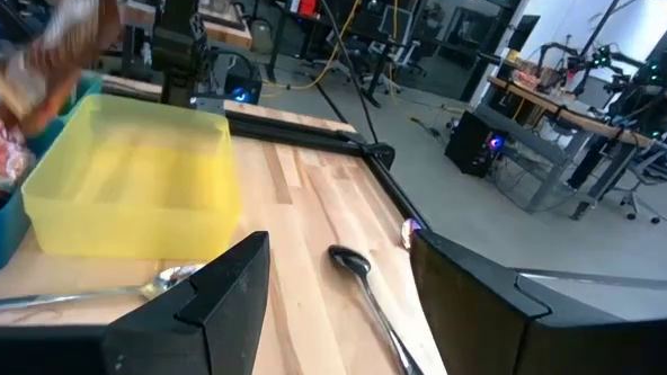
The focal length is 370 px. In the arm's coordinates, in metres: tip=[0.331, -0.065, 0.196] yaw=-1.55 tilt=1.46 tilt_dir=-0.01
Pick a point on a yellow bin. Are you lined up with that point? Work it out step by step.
Yellow bin: at (135, 179)
Going straight down, the gripper lands: below the image
Error right in the image: about -0.199 m
Error up in the image: about 0.340 m
Image right, in the arm's axes = (cos(yaw), sin(yaw)) = (cos(-1.55), sin(-1.55)) = (0.021, -1.000)
Image up, in the arm's axes = (-sin(yaw), cos(yaw)) = (1.000, 0.021)
Move = error right * image right + error up * image up = -0.199 * (0.021, -1.000) + 0.340 * (1.000, 0.021) = (0.336, 0.206) m
New position = tip + move = (0.331, -0.065) + (0.336, 0.206) = (0.667, 0.141) m
Distance to move = sqrt(0.336^2 + 0.206^2) = 0.394 m
Lined up (within 0.02 m)? 0.394 >= 0.02, so no
